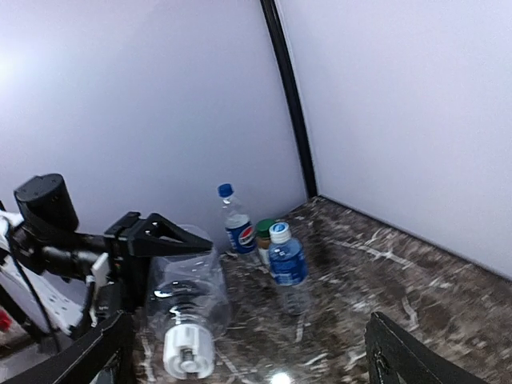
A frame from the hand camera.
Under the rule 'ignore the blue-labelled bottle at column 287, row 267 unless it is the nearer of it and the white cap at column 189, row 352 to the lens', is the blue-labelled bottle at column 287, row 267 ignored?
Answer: yes
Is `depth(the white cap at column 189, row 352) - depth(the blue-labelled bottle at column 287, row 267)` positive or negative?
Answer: negative
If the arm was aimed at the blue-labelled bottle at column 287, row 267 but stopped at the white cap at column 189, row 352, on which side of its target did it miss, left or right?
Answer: left
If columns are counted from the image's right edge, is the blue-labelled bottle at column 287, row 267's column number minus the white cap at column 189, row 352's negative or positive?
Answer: negative
